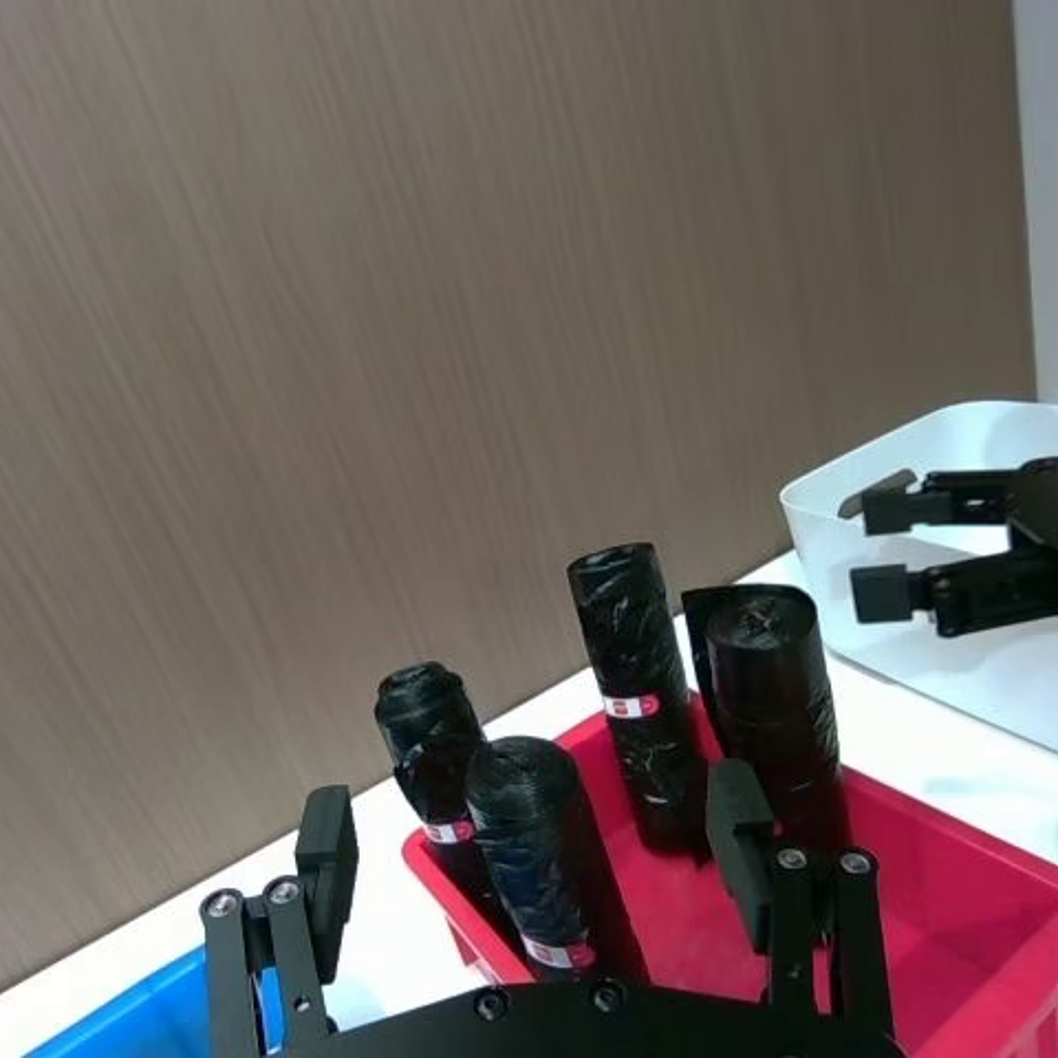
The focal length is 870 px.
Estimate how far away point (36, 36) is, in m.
0.443
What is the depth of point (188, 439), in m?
0.513
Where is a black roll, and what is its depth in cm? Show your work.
Position in the image: (538, 836)
Opposite edges: (497, 885), (603, 848)
Span in the image = sqrt((603 - 497)^2 + (885 - 848)^2) = 112 px
True span: about 4.1 cm
Depth = focal length * true span / span in the image = 870 * 4.1 / 112 = 31.8 cm
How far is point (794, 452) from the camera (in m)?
0.731
